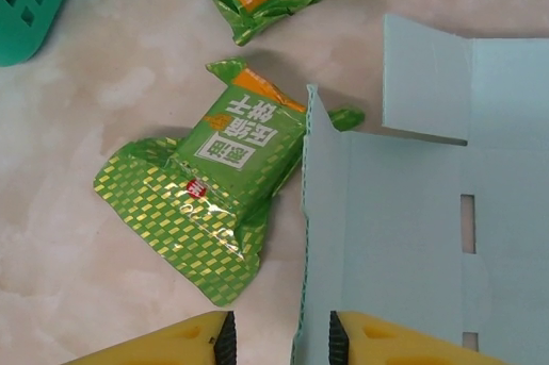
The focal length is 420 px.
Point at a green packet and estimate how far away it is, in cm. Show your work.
Location: (196, 193)
Opposite edges: (154, 248), (289, 99)
Size in pixels = sqrt((289 - 154)**2 + (248 - 99)**2) = 201 px
True size ~ 7.1 cm
Depth = focal length * true size / size in pixels = 420 * 7.1 / 201 = 14.8 cm
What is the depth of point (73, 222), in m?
0.163
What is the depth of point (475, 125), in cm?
15.1
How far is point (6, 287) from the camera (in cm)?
16.0
